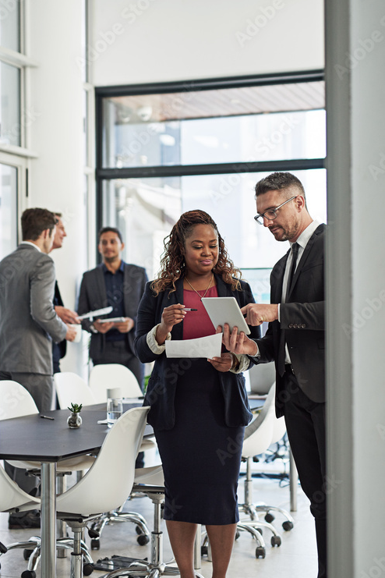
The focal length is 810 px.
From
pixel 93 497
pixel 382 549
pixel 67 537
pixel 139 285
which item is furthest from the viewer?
pixel 139 285

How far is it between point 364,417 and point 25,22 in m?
5.78

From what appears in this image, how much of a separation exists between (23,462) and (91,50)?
16.3 feet

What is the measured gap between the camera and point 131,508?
5703 mm

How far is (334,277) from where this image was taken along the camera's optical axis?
2.27m

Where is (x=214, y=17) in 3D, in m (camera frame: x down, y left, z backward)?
(-2.46, -0.20, -7.35)

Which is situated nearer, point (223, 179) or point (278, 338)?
point (278, 338)

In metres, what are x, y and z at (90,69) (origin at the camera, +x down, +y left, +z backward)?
(-2.13, 1.00, -7.89)

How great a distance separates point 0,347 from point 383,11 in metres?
3.62

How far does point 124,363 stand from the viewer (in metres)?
6.60

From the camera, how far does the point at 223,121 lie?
7657 millimetres

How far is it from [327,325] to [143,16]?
5.94 metres

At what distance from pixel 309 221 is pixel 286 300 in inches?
13.6

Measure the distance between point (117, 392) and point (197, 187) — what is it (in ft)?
11.8

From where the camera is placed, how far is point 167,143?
7.80 metres

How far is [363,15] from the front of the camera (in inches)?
89.2

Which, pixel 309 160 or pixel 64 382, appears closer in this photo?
pixel 64 382

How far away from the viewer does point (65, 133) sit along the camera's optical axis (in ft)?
23.2

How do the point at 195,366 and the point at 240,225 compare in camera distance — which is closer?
the point at 195,366

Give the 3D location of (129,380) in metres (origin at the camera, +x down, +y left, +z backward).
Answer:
(0.65, 0.45, -5.79)

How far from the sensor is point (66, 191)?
23.2 feet

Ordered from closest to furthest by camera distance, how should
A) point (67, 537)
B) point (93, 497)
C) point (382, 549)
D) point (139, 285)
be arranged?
1. point (382, 549)
2. point (93, 497)
3. point (67, 537)
4. point (139, 285)

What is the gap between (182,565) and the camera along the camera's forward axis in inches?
135
